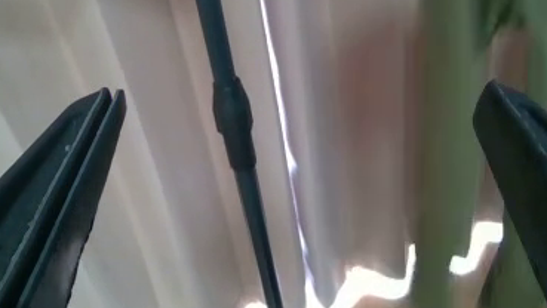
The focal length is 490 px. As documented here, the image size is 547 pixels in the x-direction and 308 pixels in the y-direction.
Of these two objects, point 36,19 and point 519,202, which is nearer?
point 519,202

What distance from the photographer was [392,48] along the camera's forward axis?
0.774 meters

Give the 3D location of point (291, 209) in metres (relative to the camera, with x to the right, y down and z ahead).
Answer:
(0.032, 0.105, 0.939)

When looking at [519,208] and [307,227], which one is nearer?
[519,208]

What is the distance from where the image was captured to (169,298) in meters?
1.023

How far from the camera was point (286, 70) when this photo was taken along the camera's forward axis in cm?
76.1

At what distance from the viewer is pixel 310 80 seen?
0.779 m

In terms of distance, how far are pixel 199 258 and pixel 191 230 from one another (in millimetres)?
76

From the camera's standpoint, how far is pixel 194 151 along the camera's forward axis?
80.2 cm

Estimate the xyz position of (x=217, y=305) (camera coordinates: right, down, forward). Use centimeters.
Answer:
(-12.2, 32.3, 104.7)

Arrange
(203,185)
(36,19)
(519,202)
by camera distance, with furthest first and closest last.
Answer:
(203,185), (36,19), (519,202)

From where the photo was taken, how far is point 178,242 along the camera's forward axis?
35.88 inches

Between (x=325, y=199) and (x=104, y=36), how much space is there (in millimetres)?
504

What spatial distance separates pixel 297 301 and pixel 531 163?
1018 millimetres

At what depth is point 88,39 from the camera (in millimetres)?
651

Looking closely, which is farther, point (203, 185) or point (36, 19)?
point (203, 185)

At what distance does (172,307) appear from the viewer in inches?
40.96

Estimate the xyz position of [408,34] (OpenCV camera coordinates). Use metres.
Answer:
(0.215, -0.192, 0.767)

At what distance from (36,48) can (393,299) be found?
3.112ft

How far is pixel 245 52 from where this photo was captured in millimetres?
724

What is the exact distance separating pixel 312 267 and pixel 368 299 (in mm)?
208

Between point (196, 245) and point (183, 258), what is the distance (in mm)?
39

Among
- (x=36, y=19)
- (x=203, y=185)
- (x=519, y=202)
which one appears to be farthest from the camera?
(x=203, y=185)
